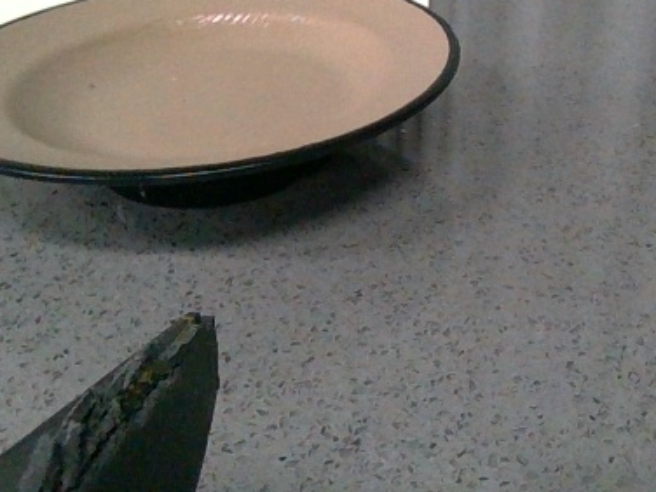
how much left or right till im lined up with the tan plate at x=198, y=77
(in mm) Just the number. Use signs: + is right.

-123

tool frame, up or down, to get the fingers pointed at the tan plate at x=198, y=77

down

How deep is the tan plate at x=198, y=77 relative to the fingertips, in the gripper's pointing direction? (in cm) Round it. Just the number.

25

